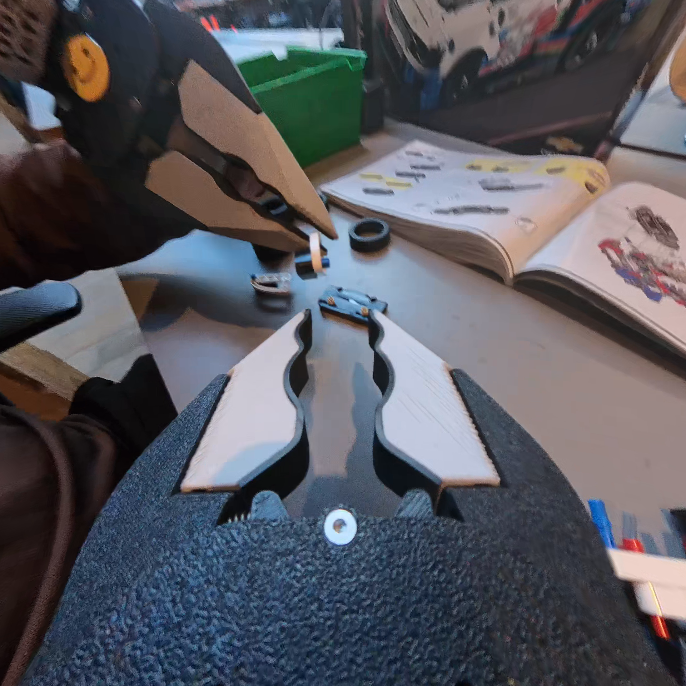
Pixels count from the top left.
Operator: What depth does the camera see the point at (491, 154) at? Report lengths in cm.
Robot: Approximately 39.0 centimetres
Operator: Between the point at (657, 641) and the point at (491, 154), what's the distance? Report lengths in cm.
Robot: Approximately 47.0 centimetres
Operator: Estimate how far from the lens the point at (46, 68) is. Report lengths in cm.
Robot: Approximately 14.4 centimetres
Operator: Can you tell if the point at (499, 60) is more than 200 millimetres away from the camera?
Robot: Yep
